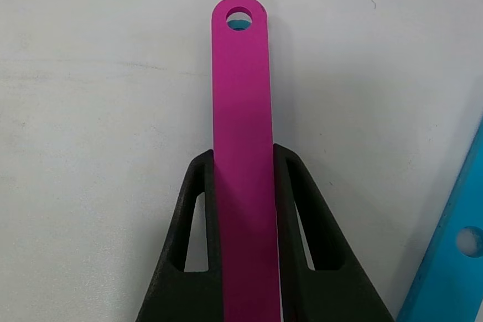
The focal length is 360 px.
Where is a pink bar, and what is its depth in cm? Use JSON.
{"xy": [241, 138], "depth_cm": 12.1}
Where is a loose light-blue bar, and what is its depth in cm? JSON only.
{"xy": [478, 222], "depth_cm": 11.4}
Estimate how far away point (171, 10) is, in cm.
14.5
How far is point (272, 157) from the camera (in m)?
0.119
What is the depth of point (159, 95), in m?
0.139
